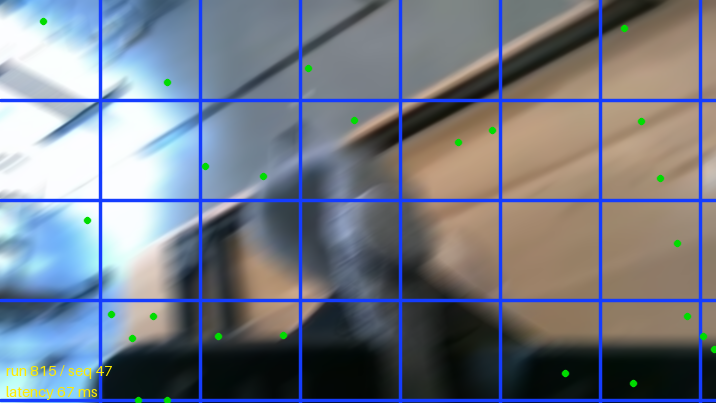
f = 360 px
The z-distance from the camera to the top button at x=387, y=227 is 7 centimeters.
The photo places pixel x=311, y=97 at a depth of 172 centimeters.
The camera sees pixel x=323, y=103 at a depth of 167 centimeters.
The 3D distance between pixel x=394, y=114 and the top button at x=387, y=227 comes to 33 centimeters.
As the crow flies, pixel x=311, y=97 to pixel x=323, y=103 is 9 centimeters.
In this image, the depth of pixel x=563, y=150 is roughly 31 centimeters.
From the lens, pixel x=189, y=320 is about 40 centimeters away.
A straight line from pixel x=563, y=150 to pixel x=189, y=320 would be 42 centimeters long.
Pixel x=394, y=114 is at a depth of 39 centimeters.
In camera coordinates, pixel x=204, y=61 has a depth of 222 centimeters.
